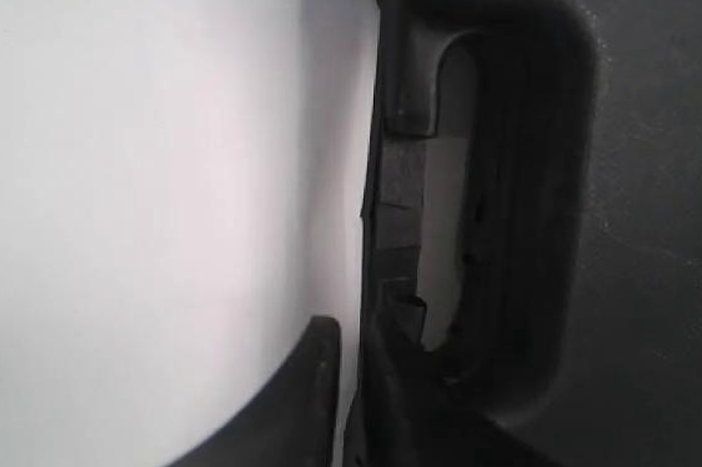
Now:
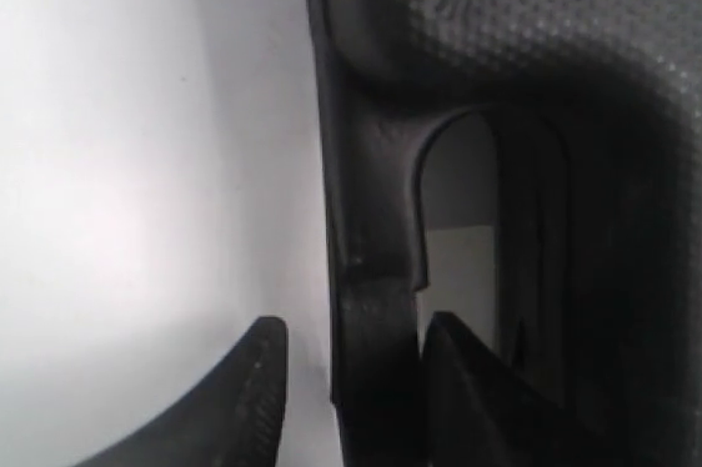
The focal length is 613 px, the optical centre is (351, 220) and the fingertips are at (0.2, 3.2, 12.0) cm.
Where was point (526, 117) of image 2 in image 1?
[505, 48]
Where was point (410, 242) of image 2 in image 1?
[431, 108]
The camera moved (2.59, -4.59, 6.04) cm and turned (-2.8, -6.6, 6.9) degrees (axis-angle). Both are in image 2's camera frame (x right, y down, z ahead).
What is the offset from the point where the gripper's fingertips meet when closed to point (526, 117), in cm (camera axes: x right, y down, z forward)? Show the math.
Match in image 1: (505, 48)
Lens distortion: small
With the camera's turn undone = (505, 48) rotated by (2.8, 6.6, -6.9) degrees = (561, -14)
Disparity in y = -14 − 117 = -131 px
Pixels from centre = -14 − 220 = -234 px
Depth = (focal length × move down − pixels from centre × move ahead) / disparity = (613 × (-4.59) − (-234) × 6.04) / (-131) = (-2813.67 − (-1413.36)) / (-131) = -1400.31 / (-131) = 10.7 cm
Right of the camera = (x − centre x) × depth / focal length = (526 − 351) × 10.7 / 613 = 3.1 cm
Down from the camera = (y − centre y) × depth / focal length = (117 − 220) × 10.7 / 613 = -1.8 cm
From the fingertips = (right, down, depth) − fingertips = (3.1, -1.8, 10.7) − (0.2, 3.2, 12.0) = (2.9, -5.0, -1.3) cm
Would closing now pinch that exact spot? no
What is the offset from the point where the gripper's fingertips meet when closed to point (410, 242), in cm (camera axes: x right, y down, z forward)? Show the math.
Match in image 1: (431, 108)
Lens distortion: small
With the camera's turn undone = (431, 108) rotated by (2.8, 6.6, -6.9) degrees = (489, 61)
Disparity in y = 61 − 242 = -181 px
Pixels from centre = 61 − 220 = -159 px
Depth = (focal length × move down − pixels from centre × move ahead) / disparity = (613 × (-4.59) − (-159) × 6.04) / (-181) = (-2813.67 − (-960.36)) / (-181) = -1853.31 / (-181) = 10.2 cm
Right of the camera = (x − centre x) × depth / focal length = (410 − 351) × 10.2 / 613 = 1.0 cm
Down from the camera = (y − centre y) × depth / focal length = (242 − 220) × 10.2 / 613 = 0.4 cm
From the fingertips = (right, down, depth) − fingertips = (1.0, 0.4, 10.2) − (0.2, 3.2, 12.0) = (0.8, -2.8, -1.8) cm
Would closing now pinch that exact spot? no
